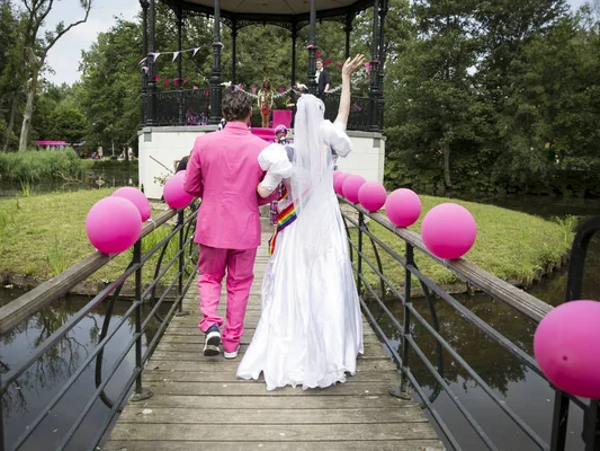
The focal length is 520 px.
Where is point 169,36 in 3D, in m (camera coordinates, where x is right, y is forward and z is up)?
(-5.97, 23.64, 8.62)

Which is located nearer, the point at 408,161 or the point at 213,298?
the point at 213,298

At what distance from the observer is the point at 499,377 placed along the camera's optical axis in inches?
211

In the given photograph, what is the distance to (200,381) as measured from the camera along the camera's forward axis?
294 cm

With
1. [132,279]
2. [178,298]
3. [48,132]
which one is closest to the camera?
[178,298]

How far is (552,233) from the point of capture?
40.2ft

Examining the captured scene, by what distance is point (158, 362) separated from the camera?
3217mm

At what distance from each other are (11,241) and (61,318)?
3112 mm

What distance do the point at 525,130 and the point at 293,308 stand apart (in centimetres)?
2337

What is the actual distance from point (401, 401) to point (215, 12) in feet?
30.5

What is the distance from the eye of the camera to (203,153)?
3053mm

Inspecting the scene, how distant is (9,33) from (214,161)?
37.0m

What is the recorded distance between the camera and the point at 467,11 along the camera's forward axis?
24500mm

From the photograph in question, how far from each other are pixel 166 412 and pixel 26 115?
3212cm

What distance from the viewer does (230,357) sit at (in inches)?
128

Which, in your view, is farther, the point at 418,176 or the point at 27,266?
the point at 418,176

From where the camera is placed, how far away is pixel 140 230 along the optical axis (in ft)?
7.93

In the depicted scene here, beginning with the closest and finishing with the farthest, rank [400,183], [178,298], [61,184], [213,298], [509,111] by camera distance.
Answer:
[213,298] → [178,298] → [61,184] → [509,111] → [400,183]

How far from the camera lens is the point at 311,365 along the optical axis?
288cm

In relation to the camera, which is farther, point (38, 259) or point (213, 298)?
point (38, 259)

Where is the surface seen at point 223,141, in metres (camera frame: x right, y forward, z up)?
(-0.45, 3.02, 0.49)

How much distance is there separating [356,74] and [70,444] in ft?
81.0

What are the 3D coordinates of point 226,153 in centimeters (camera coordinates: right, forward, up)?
(-43, 303, 42)
